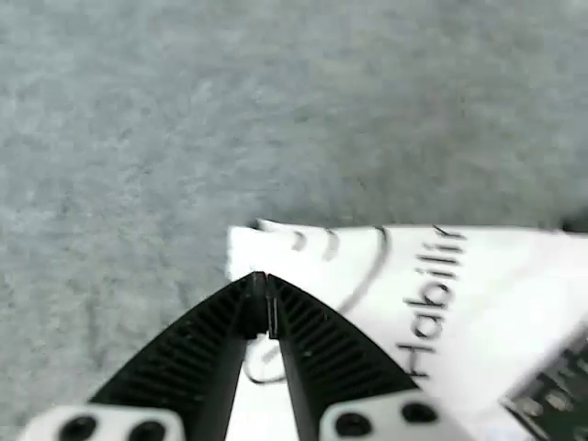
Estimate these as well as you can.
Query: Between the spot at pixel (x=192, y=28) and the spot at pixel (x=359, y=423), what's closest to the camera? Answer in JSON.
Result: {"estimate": "spot at pixel (x=359, y=423)"}
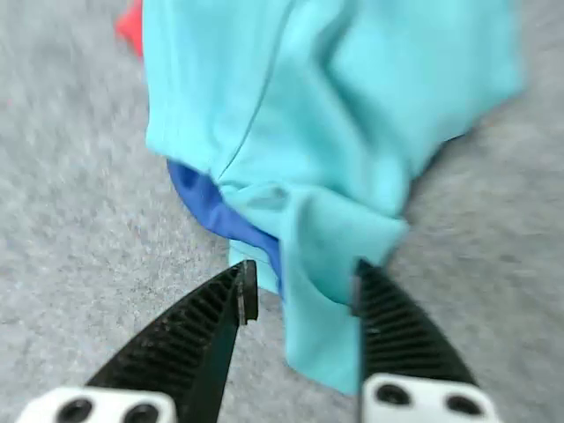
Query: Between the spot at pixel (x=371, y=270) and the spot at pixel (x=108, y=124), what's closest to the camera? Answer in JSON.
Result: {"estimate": "spot at pixel (x=371, y=270)"}
